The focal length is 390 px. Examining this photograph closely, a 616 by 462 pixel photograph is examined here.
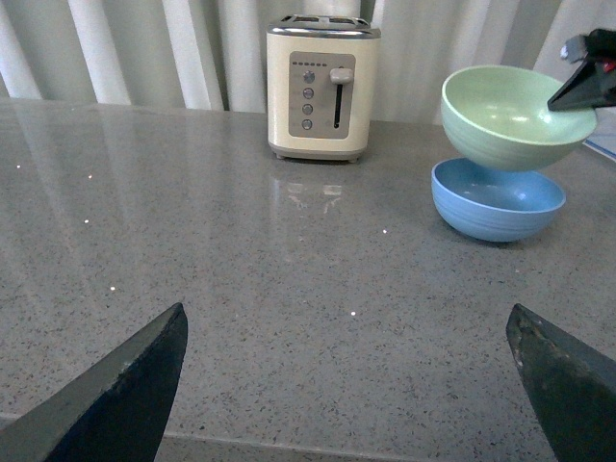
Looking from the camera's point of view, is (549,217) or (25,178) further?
(25,178)

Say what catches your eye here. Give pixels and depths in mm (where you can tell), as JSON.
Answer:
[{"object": "green bowl", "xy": [504, 115], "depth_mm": 448}, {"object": "blue bowl", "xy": [496, 200]}]

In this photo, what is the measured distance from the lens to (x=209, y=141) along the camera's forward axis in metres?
0.657

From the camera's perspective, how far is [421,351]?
0.286m

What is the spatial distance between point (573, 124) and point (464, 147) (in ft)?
0.394

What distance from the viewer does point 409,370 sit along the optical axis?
27.1 centimetres

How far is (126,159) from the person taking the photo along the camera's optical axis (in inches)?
22.73

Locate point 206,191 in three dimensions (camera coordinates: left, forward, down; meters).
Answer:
(0.131, 0.497, -0.059)

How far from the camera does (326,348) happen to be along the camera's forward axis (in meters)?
0.284

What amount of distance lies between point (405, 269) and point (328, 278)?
0.077 meters

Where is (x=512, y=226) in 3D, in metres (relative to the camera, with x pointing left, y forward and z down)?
(-0.201, 0.374, -0.010)

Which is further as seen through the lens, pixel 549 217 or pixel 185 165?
pixel 185 165

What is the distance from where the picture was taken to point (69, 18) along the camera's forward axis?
73.5 cm

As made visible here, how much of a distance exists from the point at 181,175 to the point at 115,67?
0.404 m

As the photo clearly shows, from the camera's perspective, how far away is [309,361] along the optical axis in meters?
0.274

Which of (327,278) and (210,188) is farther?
(210,188)

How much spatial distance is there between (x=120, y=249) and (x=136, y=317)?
104 millimetres

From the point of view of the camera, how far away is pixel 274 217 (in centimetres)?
44.6
